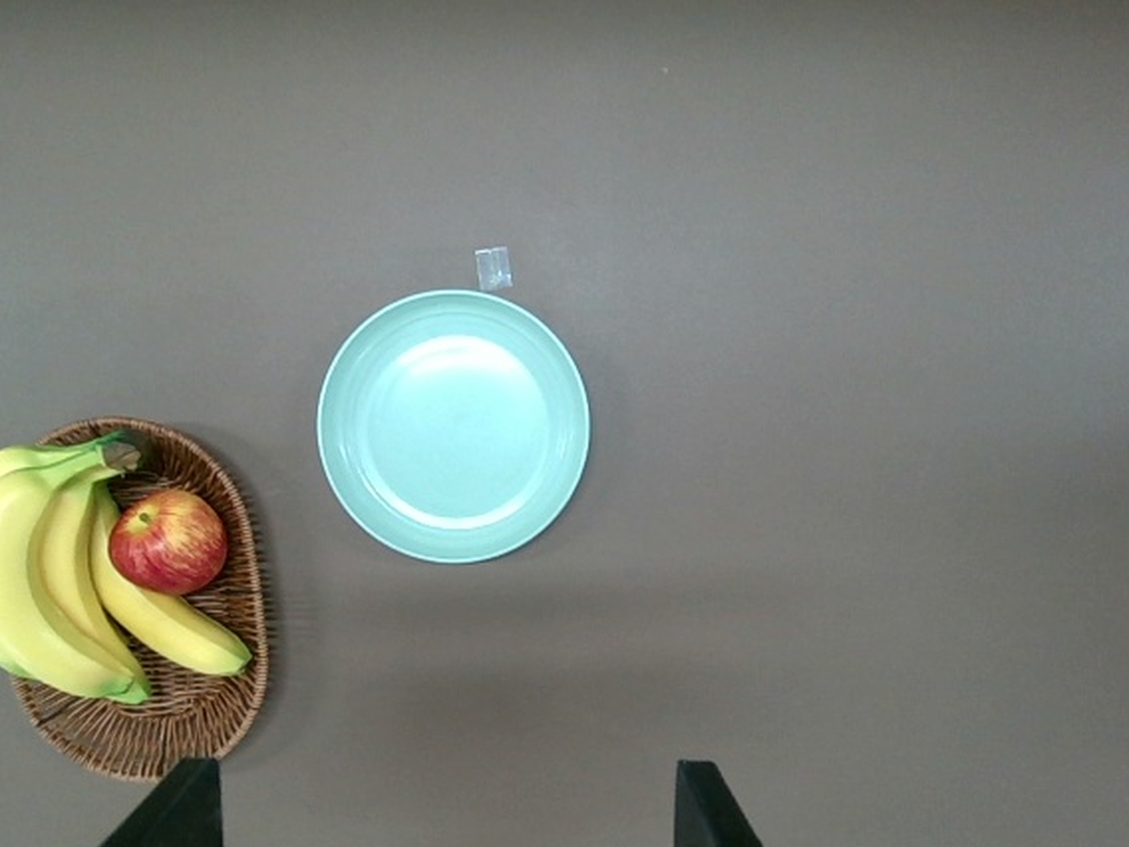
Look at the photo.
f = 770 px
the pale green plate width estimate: 198 mm
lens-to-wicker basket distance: 607 mm
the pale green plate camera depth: 574 mm
